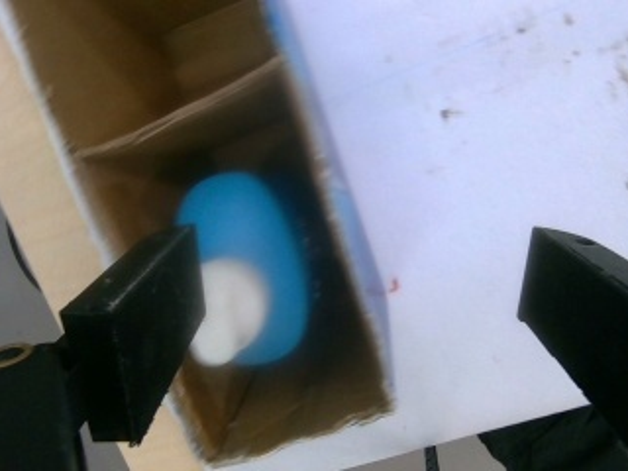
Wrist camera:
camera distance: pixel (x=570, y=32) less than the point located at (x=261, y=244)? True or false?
False
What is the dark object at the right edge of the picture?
A black gripper finger
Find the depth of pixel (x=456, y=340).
About 34.0 cm
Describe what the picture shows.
A gripper's black fingers are above an open cardboard box with compartments, one of which holds a rounded blue and white object, beside a white surface with a few specks on it.
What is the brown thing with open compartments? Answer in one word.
Box
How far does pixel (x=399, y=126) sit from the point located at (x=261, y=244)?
About 18.3 cm
